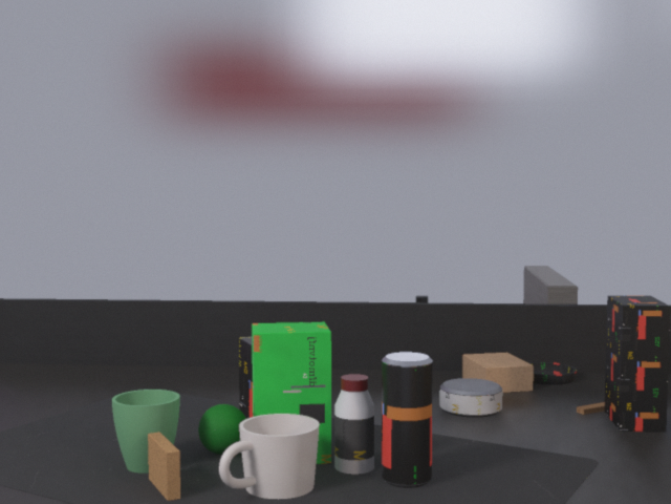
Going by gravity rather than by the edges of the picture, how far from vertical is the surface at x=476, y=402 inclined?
about 0 deg
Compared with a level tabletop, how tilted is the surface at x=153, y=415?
about 86 deg
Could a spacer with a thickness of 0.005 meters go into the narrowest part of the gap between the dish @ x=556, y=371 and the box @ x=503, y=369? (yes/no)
yes
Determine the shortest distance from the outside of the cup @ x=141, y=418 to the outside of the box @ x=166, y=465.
about 0.008 meters
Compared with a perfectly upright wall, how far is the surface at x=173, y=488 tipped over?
about 0 deg
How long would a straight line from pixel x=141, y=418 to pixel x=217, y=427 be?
about 0.096 meters
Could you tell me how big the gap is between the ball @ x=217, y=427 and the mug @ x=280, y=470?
about 0.064 meters
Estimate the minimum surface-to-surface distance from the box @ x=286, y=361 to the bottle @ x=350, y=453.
about 0.007 meters
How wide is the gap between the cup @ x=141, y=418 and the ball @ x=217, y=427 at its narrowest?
about 0.030 meters
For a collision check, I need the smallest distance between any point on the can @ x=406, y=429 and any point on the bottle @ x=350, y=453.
about 0.021 meters
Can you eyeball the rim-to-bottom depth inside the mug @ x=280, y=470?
about 0.062 meters
